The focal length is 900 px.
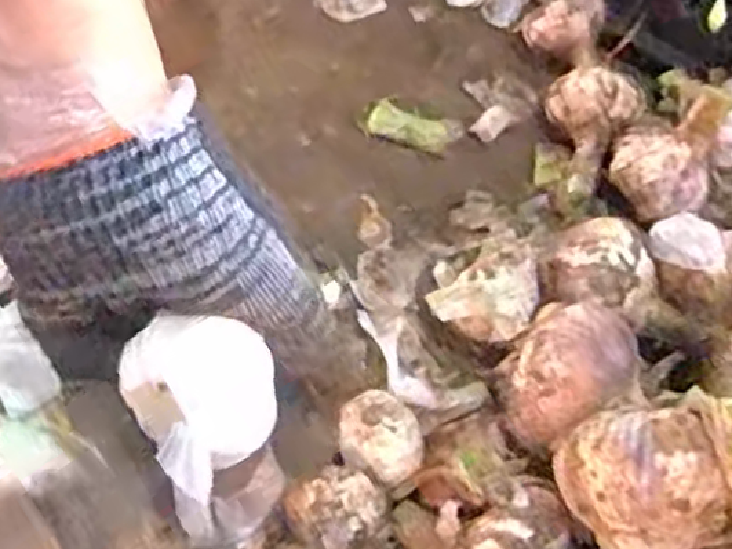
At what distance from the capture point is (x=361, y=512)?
1.268 feet

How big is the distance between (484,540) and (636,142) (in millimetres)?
248

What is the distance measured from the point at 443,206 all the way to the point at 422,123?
0.05m

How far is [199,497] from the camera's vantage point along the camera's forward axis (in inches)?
9.58

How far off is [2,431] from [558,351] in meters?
0.23

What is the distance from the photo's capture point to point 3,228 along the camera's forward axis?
9.70 inches

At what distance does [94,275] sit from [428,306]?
246mm

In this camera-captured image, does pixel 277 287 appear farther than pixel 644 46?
No

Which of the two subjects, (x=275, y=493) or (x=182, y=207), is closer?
(x=182, y=207)

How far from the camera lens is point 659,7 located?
1.902ft

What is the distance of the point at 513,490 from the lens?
14.40 inches

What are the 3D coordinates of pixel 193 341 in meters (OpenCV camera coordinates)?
(-0.050, 0.019, 0.259)

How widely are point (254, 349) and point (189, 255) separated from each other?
1.46 inches

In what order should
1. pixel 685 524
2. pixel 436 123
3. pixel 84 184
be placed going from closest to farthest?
pixel 84 184 → pixel 685 524 → pixel 436 123

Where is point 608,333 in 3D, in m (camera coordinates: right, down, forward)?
(0.103, 0.025, 0.386)

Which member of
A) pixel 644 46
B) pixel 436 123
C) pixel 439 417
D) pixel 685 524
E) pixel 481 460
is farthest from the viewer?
pixel 644 46

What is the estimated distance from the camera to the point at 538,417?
38.6 centimetres

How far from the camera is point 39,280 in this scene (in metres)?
0.26

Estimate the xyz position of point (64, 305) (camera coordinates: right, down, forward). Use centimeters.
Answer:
(-8.9, 0.9, 26.3)

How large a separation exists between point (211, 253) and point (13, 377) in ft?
0.57

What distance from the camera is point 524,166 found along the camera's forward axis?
0.53m

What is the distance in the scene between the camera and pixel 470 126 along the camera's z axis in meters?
0.54

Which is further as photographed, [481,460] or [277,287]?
[481,460]
